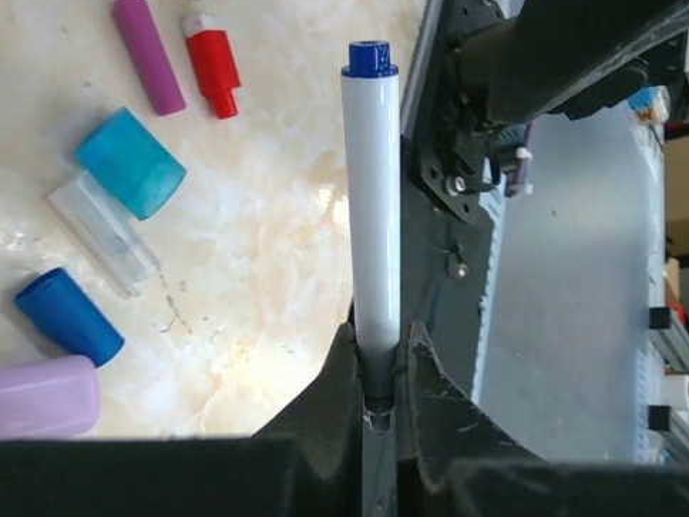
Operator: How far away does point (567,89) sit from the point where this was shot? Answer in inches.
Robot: 6.2 inches.
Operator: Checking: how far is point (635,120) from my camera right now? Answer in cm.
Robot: 80.2 centimetres.
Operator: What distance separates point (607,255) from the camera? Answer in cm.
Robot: 64.5 centimetres.
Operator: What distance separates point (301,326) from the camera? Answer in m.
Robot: 0.284 metres.
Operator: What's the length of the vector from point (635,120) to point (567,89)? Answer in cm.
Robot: 73.9 centimetres.
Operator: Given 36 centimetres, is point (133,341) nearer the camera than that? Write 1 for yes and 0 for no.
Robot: 1
